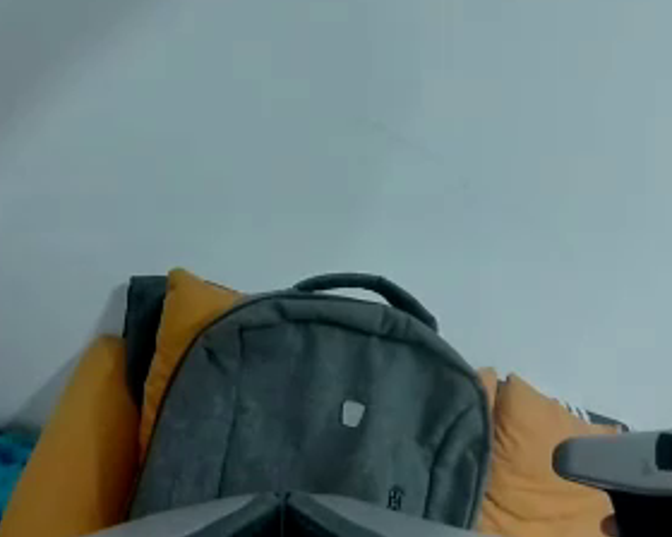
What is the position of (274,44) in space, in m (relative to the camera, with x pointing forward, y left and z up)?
(0.413, 0.067, 0.278)

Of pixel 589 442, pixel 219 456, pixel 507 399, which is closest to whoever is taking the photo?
pixel 589 442

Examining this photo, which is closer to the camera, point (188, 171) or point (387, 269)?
point (188, 171)

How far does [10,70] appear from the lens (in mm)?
317

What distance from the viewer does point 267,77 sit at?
42.4 cm

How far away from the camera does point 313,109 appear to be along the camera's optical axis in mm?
451

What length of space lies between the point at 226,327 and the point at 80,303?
0.306 m

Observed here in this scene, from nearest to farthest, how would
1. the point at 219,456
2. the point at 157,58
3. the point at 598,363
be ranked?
1. the point at 219,456
2. the point at 157,58
3. the point at 598,363

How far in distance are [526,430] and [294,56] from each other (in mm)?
679

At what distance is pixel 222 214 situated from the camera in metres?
0.459

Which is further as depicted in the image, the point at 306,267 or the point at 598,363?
the point at 598,363

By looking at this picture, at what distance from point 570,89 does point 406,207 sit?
355mm

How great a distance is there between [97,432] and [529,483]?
27.08 inches

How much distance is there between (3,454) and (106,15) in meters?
0.661

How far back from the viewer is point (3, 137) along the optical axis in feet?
1.108

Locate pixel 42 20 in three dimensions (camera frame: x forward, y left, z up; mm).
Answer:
(312, 335, 316)

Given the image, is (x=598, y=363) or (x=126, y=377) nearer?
(x=126, y=377)

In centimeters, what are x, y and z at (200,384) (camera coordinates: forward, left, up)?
(27.0, 10.9, -9.4)

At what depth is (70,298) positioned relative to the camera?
0.425 metres

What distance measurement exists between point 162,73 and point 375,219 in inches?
13.26

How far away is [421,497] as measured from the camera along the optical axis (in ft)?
1.030

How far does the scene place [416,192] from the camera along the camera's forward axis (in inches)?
20.57

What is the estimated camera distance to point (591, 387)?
0.803 metres
